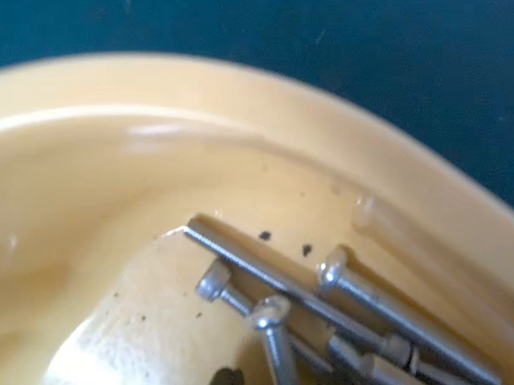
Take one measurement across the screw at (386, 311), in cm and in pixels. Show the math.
Physical size ~ 3.9 cm
Endpoints: (323, 262), (478, 383)
Size in pixels = sqrt((478 - 323)**2 + (383 - 262)**2) = 197 px
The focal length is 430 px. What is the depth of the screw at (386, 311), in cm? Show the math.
Depth = focal length * physical size / size in pixels = 430 * 3.9 / 197 = 8.5 cm
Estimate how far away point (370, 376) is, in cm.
8.6
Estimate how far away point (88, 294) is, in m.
0.10
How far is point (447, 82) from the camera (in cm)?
11.0
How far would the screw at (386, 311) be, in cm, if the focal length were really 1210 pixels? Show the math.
Depth = focal length * physical size / size in pixels = 1210 * 3.9 / 197 = 24.0 cm
